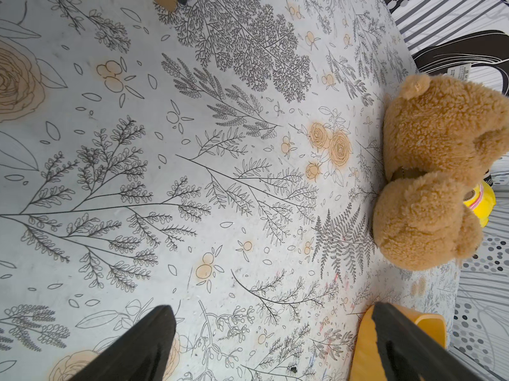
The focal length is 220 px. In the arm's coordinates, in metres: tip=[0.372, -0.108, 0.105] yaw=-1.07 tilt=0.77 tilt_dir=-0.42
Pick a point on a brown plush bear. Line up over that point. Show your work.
Brown plush bear: pixel (449, 131)
Going straight down, the gripper lands at: (196, 257)
Error right in the picture ~ 0.267 m
Error up in the picture ~ 0.111 m
Picture right, in the arm's axes = (cos(yaw), sin(yaw)) = (cos(-1.07), sin(-1.07)) = (0.480, -0.877)
Picture up, in the arm's axes = (-sin(yaw), cos(yaw)) = (0.877, 0.480)
Move = error right * picture right + error up * picture up = 0.267 * (0.480, -0.877) + 0.111 * (0.877, 0.480) = (0.226, -0.181) m
Goal = tip + move = (0.372, -0.108) + (0.226, -0.181) = (0.598, -0.289) m
Length of the move = sqrt(0.226**2 + (-0.181)**2) = 0.290 m
Already lined up (within 0.02 m)? 0.290 >= 0.02, so no
